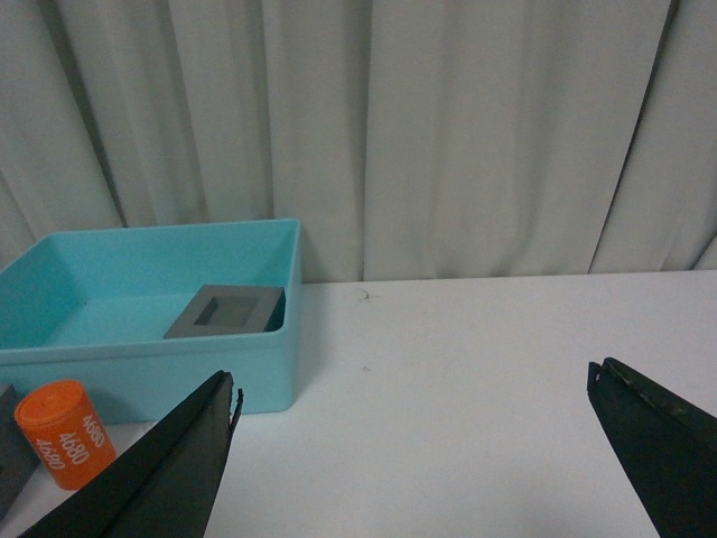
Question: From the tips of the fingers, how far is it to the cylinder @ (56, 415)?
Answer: It measures 33.7 centimeters.

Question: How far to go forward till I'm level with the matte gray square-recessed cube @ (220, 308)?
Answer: 30.2 centimeters in the pointing direction.

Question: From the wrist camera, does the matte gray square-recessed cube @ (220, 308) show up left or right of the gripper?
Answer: That's left.

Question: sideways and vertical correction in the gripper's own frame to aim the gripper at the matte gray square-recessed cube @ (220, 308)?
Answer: Move 15.2 centimeters left and 19.0 centimeters down.

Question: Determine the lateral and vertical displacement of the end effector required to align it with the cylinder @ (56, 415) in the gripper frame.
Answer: Go 23.4 centimeters left and 18.6 centimeters down.

